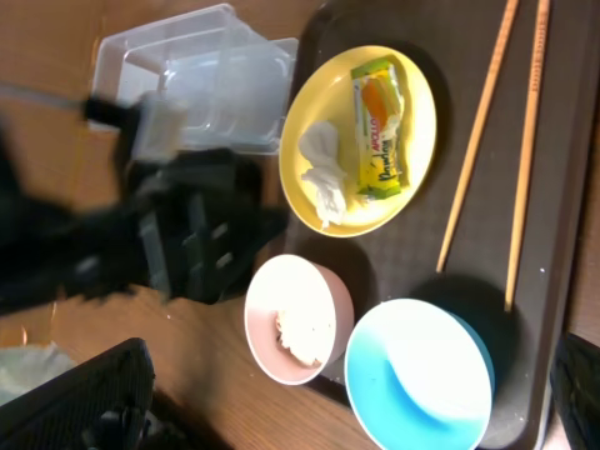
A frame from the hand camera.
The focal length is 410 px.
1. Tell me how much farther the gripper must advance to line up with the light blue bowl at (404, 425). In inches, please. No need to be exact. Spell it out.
Six inches.
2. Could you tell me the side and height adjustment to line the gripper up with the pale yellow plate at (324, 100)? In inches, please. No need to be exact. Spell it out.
One inch to the left, zero inches up.
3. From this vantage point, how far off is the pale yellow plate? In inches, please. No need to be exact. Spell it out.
Seventeen inches.
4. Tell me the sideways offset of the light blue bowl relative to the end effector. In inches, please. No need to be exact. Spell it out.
Two inches to the right.
